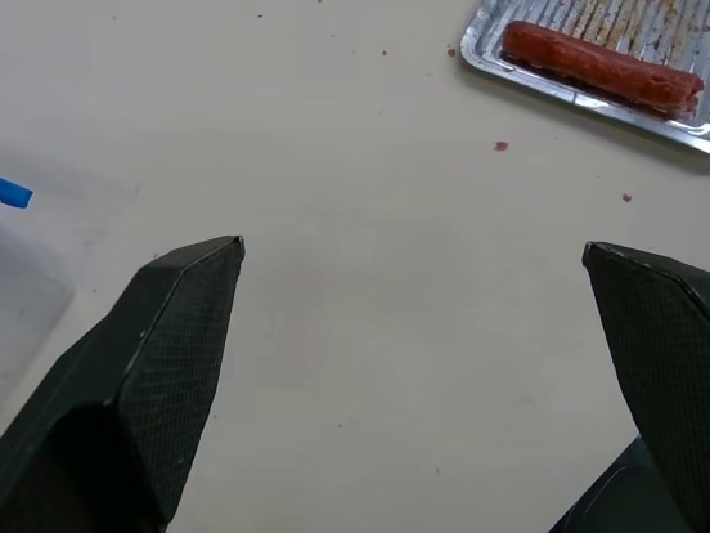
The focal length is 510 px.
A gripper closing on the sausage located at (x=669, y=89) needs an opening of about 1.8 centimetres.
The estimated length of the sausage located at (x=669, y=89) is 9.4 centimetres.
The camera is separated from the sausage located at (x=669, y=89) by 22.8 centimetres.
